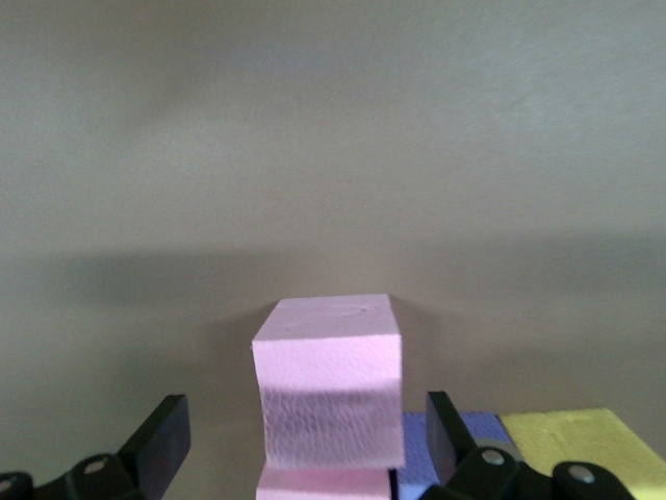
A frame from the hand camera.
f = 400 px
end effector to the purple block @ (410, 431) axial = 4.1cm
tool-frame up/down offset to the yellow block @ (582, 443) = 3.9cm down
Euclidean distance to the pink block @ (328, 392) from fingertips = 1.0cm
